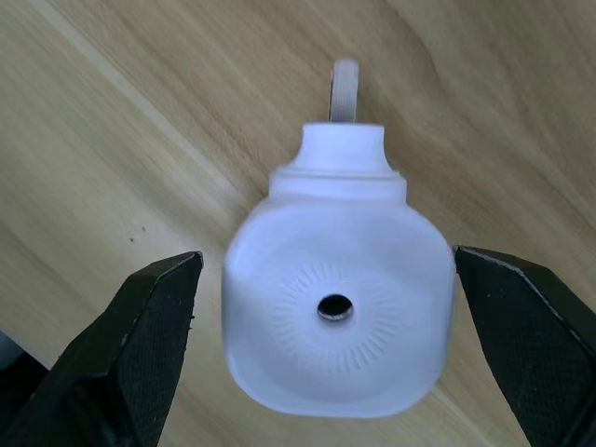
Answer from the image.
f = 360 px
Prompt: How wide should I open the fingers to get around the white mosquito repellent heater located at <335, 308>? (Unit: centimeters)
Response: approx. 5.0 cm

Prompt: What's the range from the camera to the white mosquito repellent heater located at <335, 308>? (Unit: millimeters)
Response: approx. 88 mm

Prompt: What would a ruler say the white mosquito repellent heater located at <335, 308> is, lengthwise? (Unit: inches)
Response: approx. 3.8 in

